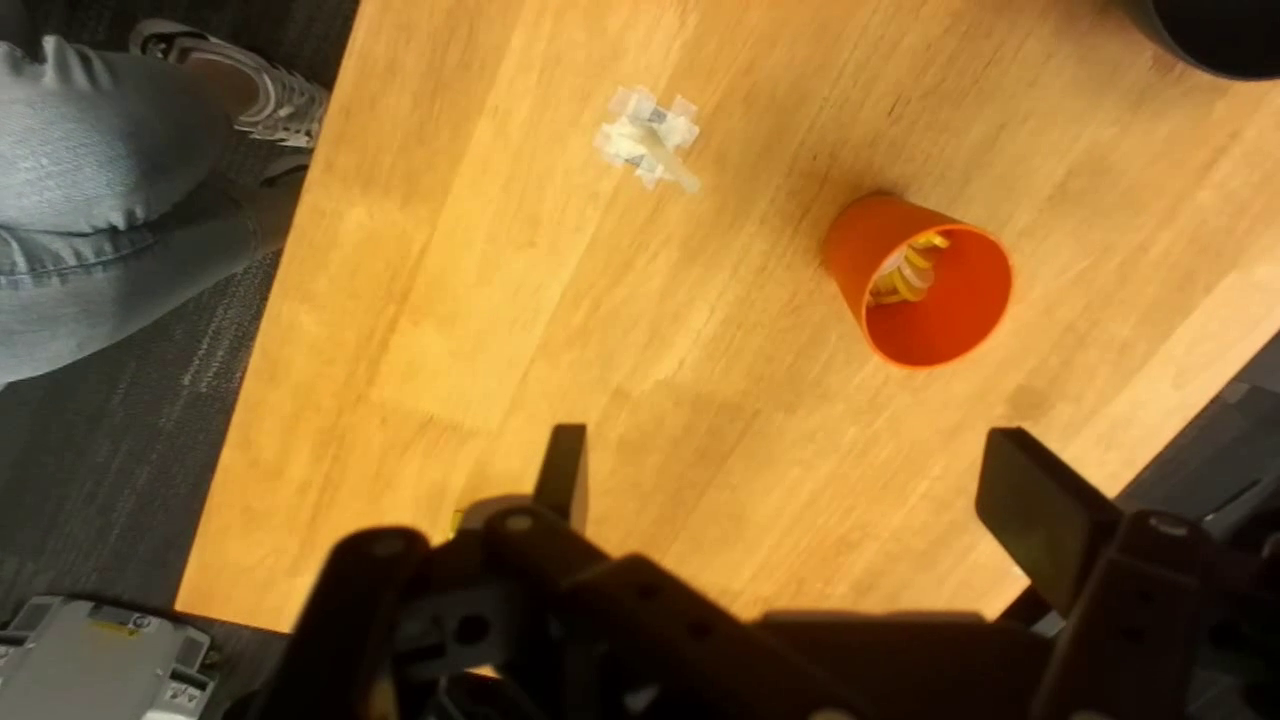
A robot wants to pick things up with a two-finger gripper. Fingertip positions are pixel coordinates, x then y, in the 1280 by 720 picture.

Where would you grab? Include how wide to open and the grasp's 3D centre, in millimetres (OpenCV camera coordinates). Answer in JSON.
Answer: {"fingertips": [[826, 310], [946, 189]], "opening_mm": 90, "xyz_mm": [134, -62, 409]}

